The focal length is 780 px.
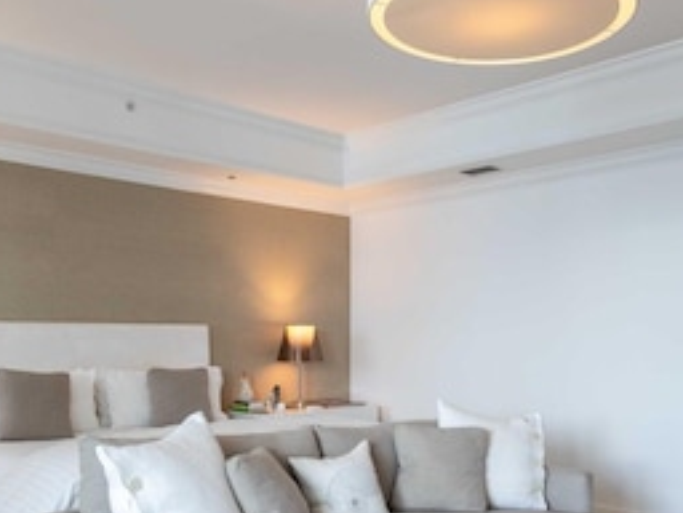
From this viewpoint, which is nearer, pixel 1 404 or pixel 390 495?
pixel 390 495

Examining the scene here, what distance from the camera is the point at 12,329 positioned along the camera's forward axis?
15.9 ft

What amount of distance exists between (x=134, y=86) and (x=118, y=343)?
1637 mm

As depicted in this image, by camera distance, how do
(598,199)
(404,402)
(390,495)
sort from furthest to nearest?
(404,402), (598,199), (390,495)

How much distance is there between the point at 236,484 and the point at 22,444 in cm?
197

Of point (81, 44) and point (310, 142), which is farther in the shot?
point (310, 142)

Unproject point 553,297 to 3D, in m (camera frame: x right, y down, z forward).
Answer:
(1.48, 0.30, 5.31)

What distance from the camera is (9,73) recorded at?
458 cm

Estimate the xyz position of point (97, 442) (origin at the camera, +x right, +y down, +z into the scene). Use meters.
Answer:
(-0.82, 0.64, 2.64)

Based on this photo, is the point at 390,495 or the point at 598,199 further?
the point at 598,199

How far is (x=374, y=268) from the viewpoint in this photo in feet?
21.6

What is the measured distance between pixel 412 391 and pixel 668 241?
2.34 metres

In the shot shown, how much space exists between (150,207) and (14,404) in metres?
1.83

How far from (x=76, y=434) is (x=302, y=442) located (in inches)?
77.1

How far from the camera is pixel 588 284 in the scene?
16.8 feet

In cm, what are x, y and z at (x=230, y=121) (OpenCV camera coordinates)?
(-74, -88, 552)

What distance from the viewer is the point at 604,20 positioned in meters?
2.35

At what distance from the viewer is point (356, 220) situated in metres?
6.80

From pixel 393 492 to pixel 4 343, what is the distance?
2.75 metres

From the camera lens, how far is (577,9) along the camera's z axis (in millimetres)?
2310

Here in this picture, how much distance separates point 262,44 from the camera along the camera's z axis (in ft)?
14.2

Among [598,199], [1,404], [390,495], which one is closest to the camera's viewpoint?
[390,495]

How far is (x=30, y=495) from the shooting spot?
3.25m
